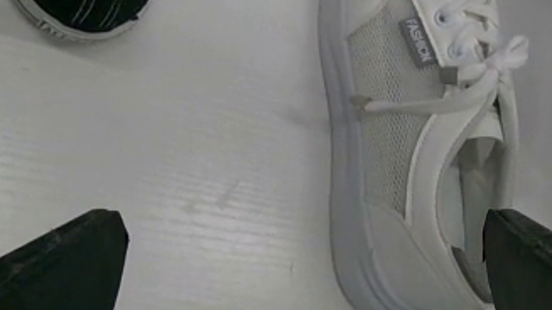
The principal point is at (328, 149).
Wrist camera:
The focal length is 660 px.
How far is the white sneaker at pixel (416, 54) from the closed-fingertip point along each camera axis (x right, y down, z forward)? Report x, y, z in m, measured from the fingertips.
(0.048, -0.062, 0.173)
